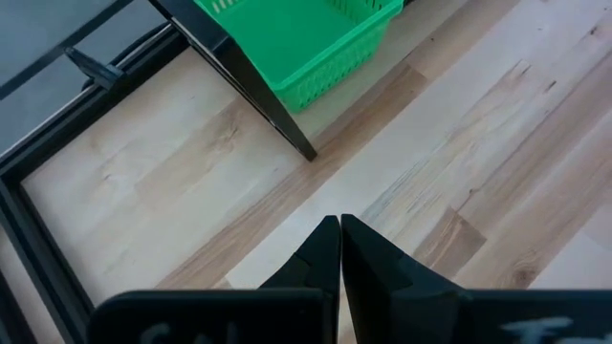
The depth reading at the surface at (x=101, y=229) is 12 in.
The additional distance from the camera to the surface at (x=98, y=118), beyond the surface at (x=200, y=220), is 2 in.
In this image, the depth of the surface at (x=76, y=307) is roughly 10 in.
